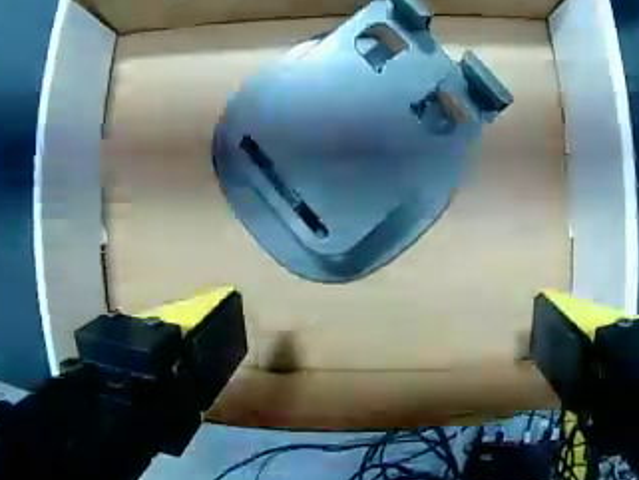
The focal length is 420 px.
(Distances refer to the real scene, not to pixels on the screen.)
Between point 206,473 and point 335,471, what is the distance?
1.274 ft

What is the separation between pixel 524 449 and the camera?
2.590ft

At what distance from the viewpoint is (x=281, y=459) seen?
87.2 centimetres

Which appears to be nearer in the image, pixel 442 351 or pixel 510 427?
pixel 442 351

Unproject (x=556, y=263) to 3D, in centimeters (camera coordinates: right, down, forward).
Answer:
(8.5, 1.2, 13.7)

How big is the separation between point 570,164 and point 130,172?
0.167 m

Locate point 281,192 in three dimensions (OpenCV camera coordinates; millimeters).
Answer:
(-12, -15, 134)

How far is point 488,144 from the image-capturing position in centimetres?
13.6

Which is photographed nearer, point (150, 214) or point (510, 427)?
point (150, 214)

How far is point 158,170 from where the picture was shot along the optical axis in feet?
0.502

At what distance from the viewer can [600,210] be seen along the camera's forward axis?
0.112 m

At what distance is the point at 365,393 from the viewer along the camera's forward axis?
0.151 meters

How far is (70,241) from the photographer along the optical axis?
146 millimetres

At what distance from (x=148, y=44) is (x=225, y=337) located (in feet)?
0.398

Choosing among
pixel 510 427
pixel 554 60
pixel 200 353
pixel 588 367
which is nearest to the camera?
pixel 588 367

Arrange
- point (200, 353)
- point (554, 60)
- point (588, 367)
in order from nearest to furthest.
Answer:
point (588, 367), point (200, 353), point (554, 60)

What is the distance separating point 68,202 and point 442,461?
2.979ft

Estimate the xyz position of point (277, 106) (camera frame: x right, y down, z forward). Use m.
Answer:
(-0.014, -0.042, 0.128)

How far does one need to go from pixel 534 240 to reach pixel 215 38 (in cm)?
14.2

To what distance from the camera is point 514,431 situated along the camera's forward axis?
2.621 feet

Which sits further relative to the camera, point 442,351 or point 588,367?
point 442,351

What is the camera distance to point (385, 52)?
0.401 ft

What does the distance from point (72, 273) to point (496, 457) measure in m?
0.931
